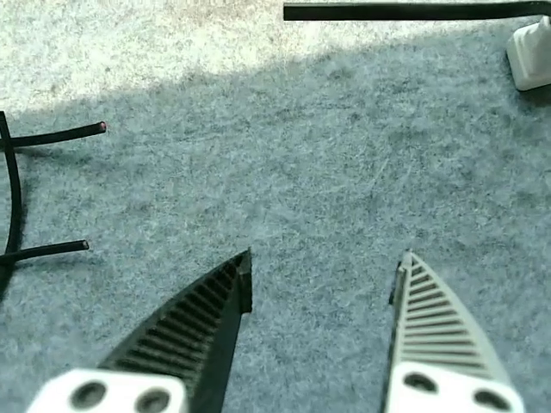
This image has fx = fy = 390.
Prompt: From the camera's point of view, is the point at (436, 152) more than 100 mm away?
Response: yep

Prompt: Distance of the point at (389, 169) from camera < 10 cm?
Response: nope

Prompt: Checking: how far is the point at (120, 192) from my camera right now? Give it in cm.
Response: 21.3

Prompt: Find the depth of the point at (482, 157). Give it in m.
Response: 0.212

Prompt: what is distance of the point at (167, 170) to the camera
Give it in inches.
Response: 8.4

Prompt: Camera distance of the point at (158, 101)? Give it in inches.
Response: 8.7

